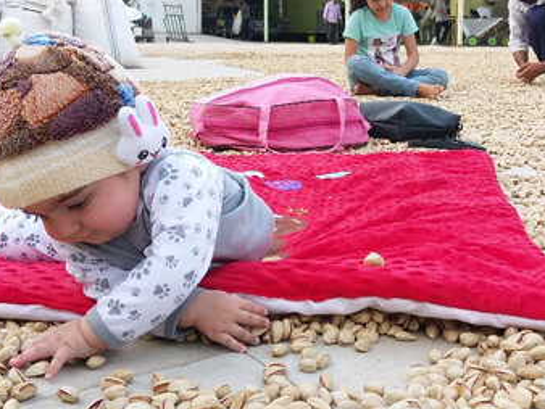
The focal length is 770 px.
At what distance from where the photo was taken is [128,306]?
1.22 metres

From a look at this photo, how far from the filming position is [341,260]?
153cm

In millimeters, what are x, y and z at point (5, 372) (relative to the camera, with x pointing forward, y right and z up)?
(1225, -413, -260)

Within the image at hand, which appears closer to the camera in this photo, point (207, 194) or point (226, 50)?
point (207, 194)

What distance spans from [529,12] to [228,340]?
4635 millimetres

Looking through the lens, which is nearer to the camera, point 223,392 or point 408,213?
point 223,392

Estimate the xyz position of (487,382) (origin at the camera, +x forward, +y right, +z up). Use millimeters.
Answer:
(1149, 320, -264)

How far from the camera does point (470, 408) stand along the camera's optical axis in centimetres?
107

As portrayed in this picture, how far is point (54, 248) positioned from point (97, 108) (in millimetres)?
545

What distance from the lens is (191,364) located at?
4.13ft

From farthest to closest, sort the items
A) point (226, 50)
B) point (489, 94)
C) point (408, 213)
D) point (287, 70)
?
point (226, 50)
point (287, 70)
point (489, 94)
point (408, 213)

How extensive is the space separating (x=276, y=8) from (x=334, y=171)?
19020 millimetres

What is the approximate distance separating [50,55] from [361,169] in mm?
1407

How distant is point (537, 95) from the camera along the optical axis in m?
4.92

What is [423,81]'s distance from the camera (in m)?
4.73

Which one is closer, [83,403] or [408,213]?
[83,403]

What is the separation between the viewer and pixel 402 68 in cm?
469

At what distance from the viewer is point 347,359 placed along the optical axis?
49.9 inches

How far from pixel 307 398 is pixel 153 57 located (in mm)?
9109

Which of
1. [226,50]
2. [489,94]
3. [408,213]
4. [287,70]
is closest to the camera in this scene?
[408,213]

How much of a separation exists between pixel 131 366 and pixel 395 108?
85.8 inches

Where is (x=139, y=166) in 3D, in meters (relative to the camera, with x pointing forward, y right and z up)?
(1.27, -0.22, 0.06)

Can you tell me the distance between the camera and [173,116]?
3894mm
